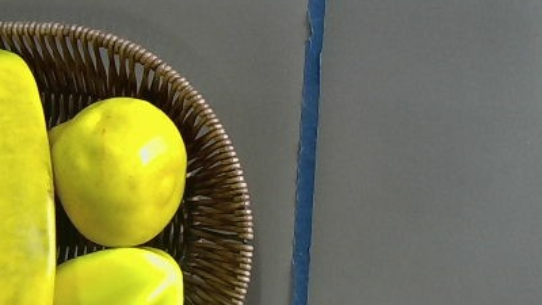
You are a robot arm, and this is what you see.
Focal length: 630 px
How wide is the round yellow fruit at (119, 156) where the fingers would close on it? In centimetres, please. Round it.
About 6 centimetres.
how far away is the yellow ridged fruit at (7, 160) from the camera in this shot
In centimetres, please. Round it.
Roughly 29 centimetres from the viewpoint.
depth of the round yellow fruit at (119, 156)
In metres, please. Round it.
I'd estimate 0.30 metres.
